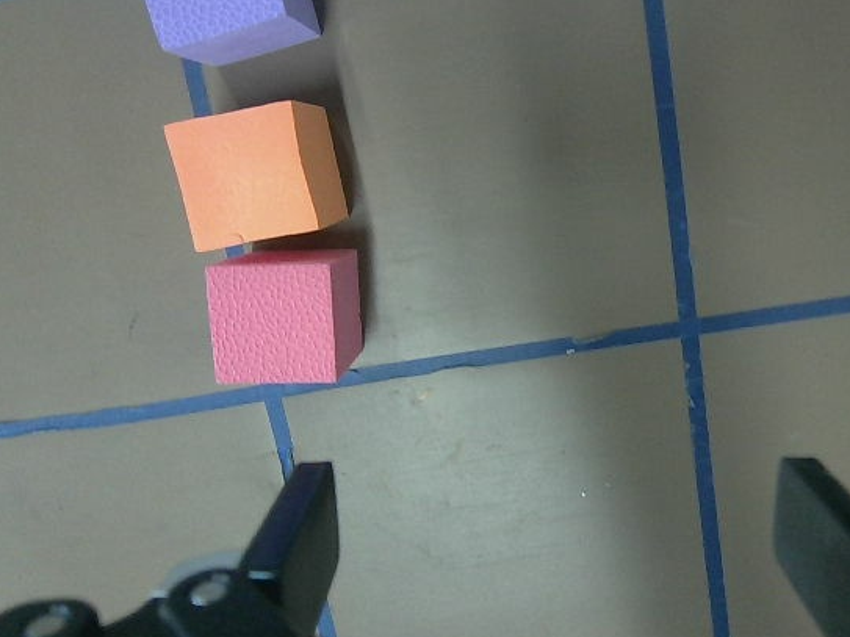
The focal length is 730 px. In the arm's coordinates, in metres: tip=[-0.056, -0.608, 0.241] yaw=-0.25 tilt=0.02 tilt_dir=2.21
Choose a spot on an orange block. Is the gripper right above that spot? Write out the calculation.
Orange block: pixel (259, 176)
Going straight down, the gripper lands at: (542, 279)
Gap right in the image: about -0.130 m
Gap up in the image: about 0.060 m
Image right, in the arm's axes = (cos(yaw), sin(yaw)) = (cos(-0.25), sin(-0.25)) = (0.969, -0.247)
Image up, in the arm's axes = (-sin(yaw), cos(yaw)) = (0.247, 0.969)
Move = gap right * image right + gap up * image up = -0.130 * (0.969, -0.247) + 0.060 * (0.247, 0.969) = (-0.111, 0.090) m
Goal = tip + move = (-0.056, -0.608) + (-0.111, 0.090) = (-0.167, -0.518) m
Distance to move = sqrt((-0.111)^2 + 0.090^2) = 0.143 m
Lined up (within 0.02 m)? 0.143 >= 0.02, so no
